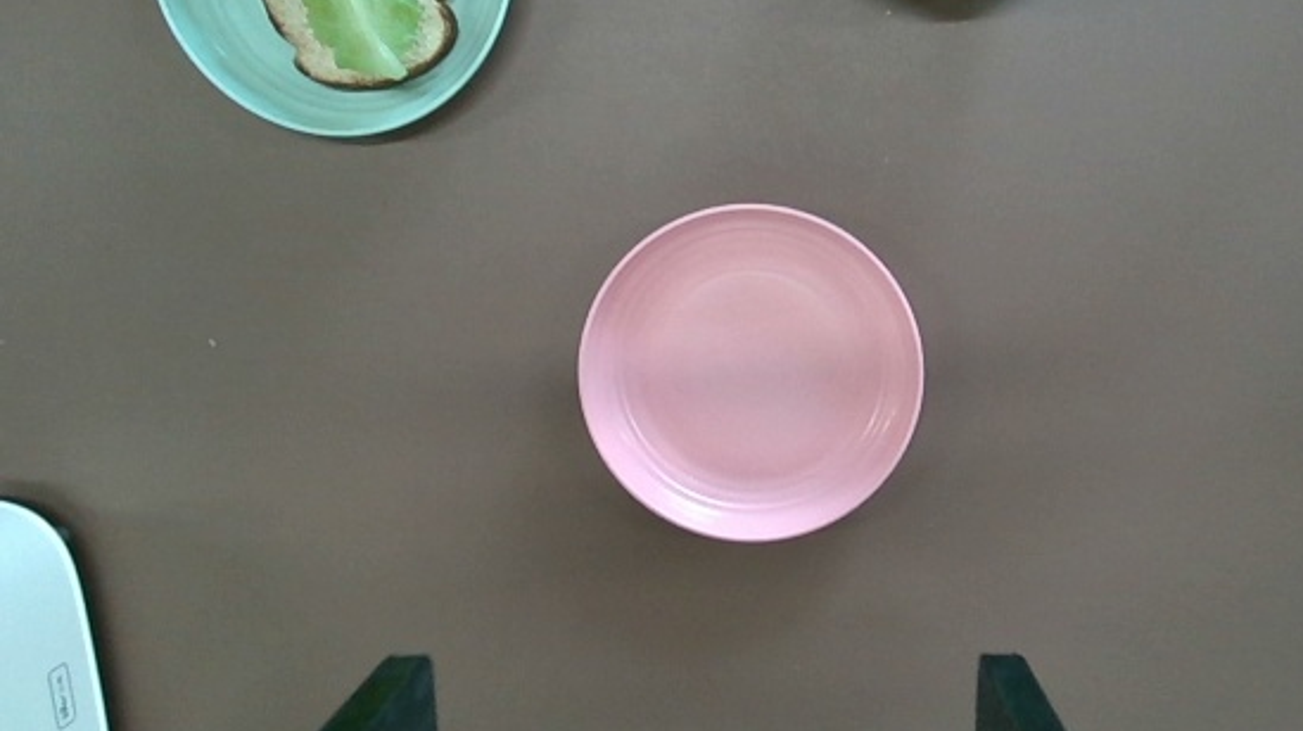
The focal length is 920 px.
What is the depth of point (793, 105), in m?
0.528
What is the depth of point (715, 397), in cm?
55.4
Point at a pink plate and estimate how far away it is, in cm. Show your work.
Pixel: (751, 371)
Edge pixels: (577, 373), (922, 373)
Span in pixels = 922 - 577 = 345 px
True span: about 19.6 cm
Depth = focal length * true span / span in pixels = 920 * 19.6 / 345 = 52.3 cm
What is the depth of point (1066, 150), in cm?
53.0
